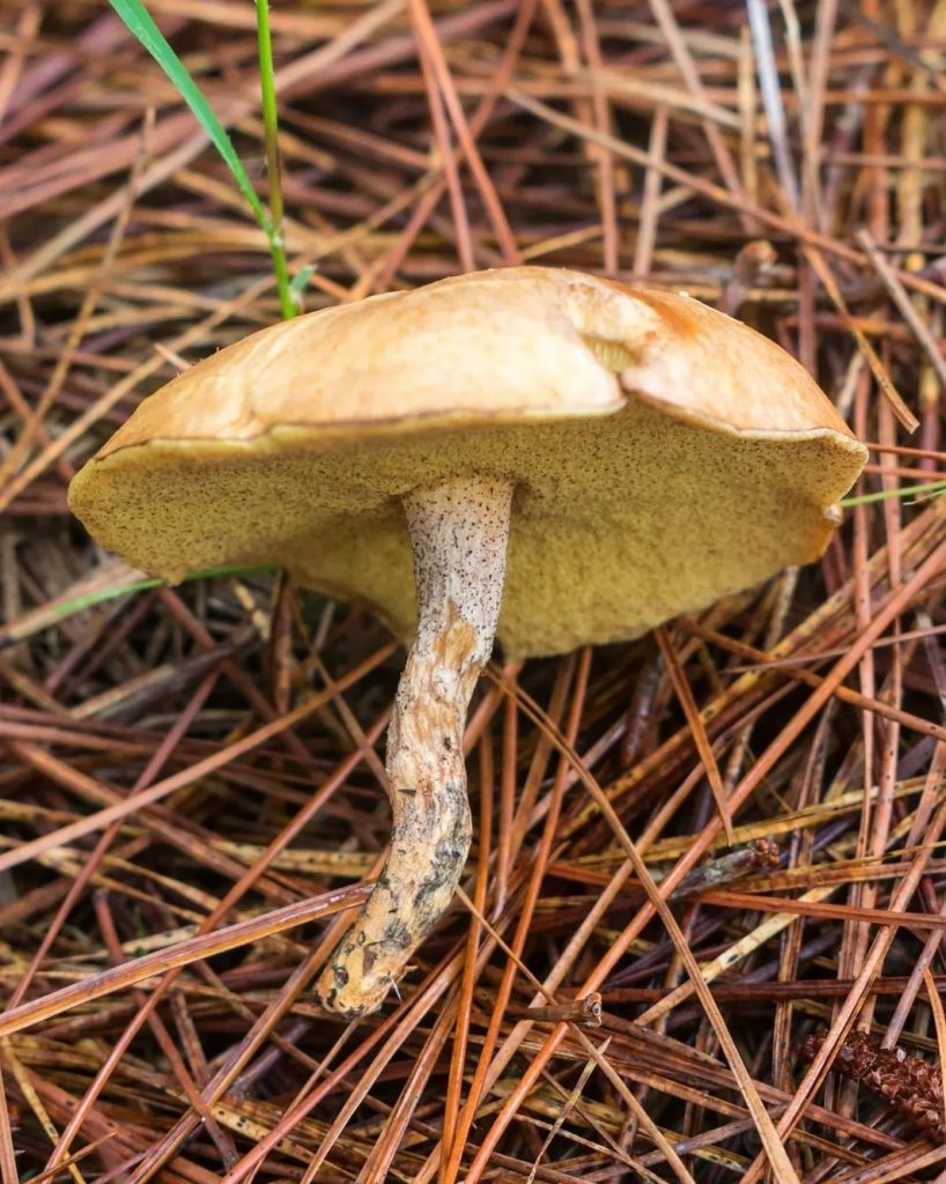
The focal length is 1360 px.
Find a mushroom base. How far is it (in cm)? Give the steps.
Pixel: (431, 737)
Endpoints: (375, 1006), (474, 476)
Apparent size = sqrt((474 - 375)**2 + (1006 - 476)**2) = 539 px
Physical size ~ 6.4 cm
Distance = focal length * physical size / apparent size = 1360 * 6.4 / 539 = 16.1 cm
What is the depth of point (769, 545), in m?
0.181
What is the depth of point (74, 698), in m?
0.214
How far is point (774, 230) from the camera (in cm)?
21.7
